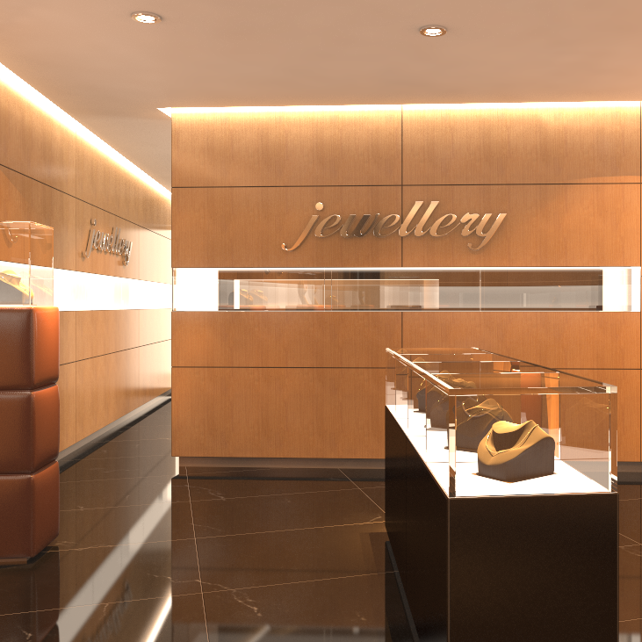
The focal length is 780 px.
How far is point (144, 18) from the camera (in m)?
4.837
